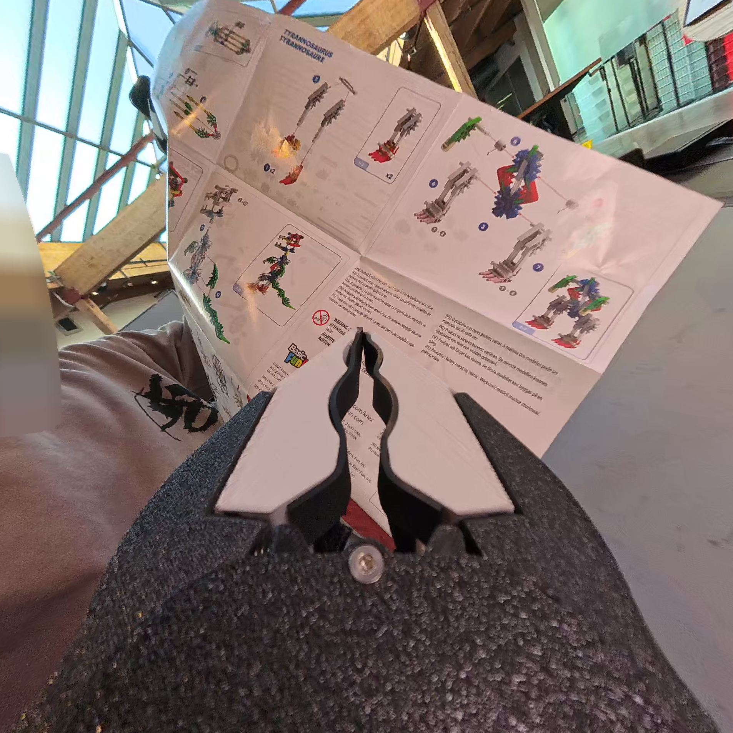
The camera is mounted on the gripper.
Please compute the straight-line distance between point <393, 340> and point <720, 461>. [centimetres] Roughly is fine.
18 centimetres.
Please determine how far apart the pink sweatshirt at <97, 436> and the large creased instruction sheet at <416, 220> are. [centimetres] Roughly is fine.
38 centimetres.
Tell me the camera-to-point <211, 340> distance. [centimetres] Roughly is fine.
27 centimetres.
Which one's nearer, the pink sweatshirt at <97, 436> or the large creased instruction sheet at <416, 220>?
The large creased instruction sheet.
